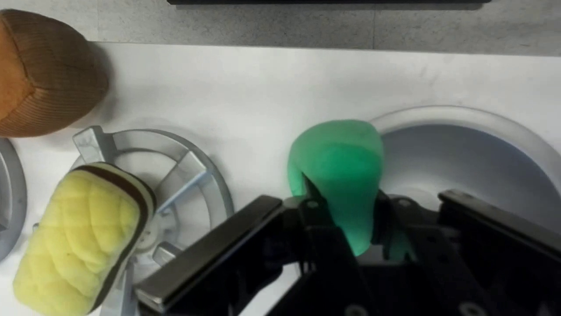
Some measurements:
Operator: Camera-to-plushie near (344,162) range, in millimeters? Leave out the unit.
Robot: 149
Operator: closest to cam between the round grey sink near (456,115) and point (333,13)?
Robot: round grey sink near (456,115)
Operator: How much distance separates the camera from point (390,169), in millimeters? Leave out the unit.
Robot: 200
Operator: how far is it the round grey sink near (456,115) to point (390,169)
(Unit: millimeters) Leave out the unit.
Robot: 48
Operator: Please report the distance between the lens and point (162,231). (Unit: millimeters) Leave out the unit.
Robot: 220
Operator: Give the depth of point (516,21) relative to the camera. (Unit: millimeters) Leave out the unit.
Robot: 587
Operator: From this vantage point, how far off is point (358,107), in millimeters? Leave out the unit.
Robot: 203
